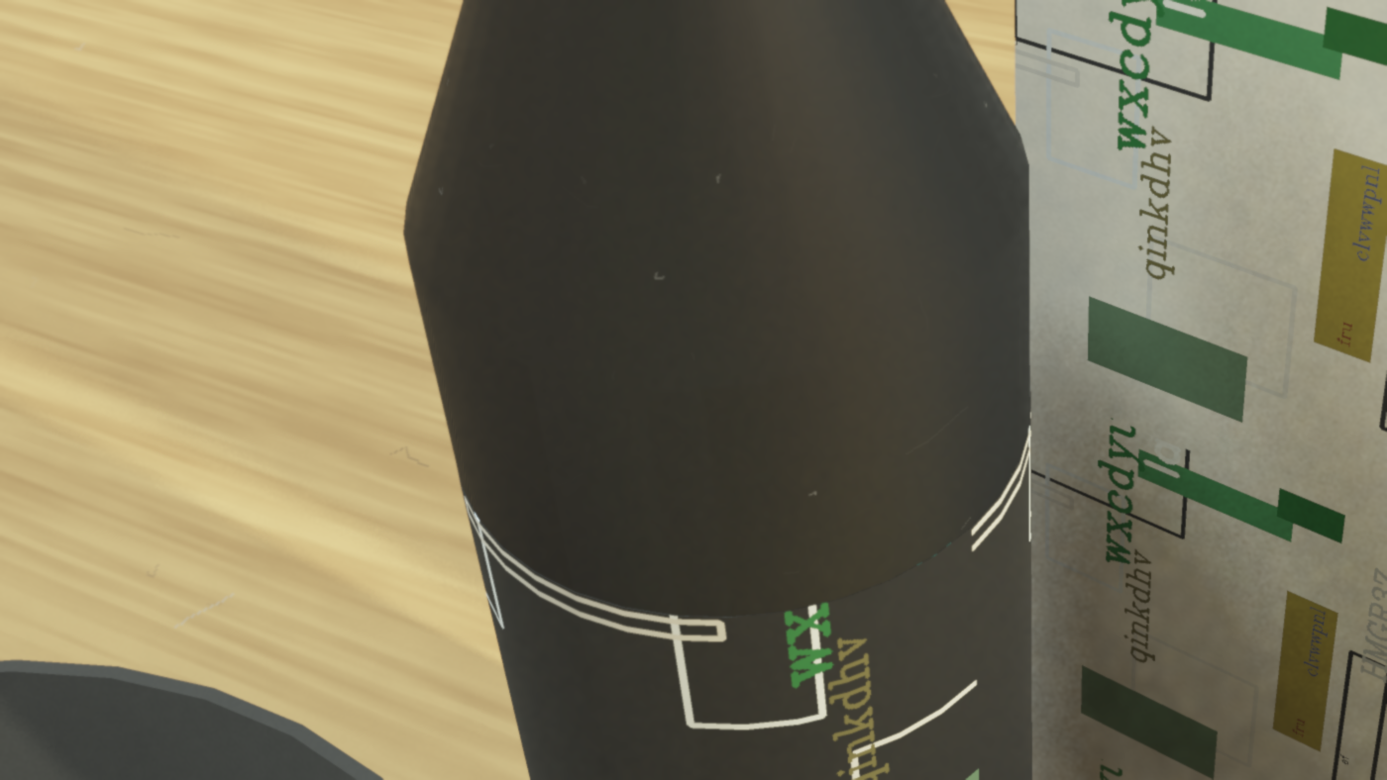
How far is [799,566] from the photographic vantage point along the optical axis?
0.254 meters

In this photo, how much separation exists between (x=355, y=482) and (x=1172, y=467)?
0.791 feet

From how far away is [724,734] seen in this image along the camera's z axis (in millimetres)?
272

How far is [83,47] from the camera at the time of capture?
2.228ft

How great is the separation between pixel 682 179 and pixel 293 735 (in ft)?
0.646

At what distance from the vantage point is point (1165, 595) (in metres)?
0.340

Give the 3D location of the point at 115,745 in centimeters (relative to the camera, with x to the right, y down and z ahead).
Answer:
(-10.9, 6.7, 41.0)

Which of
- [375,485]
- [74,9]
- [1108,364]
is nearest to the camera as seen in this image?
[1108,364]

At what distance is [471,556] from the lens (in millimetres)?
487

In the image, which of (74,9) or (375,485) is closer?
(375,485)

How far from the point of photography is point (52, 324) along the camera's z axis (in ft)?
1.870

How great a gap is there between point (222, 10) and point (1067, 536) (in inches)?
16.71

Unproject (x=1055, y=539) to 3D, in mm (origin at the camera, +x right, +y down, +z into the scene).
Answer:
(58, 24, 350)

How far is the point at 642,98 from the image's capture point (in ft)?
0.742

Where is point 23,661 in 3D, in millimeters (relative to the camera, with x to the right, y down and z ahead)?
(-127, 52, 413)

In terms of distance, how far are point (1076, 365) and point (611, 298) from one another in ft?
0.365

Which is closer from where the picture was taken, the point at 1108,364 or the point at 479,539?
the point at 479,539

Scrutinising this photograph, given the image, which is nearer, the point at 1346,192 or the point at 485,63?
the point at 485,63

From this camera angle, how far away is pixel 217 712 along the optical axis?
1.311ft

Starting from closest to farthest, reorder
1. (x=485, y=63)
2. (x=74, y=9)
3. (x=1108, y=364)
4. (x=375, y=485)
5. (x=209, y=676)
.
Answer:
(x=485, y=63), (x=1108, y=364), (x=209, y=676), (x=375, y=485), (x=74, y=9)

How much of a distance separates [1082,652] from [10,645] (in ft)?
0.809

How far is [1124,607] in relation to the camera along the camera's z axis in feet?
1.142

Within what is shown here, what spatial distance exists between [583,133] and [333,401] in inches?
12.41
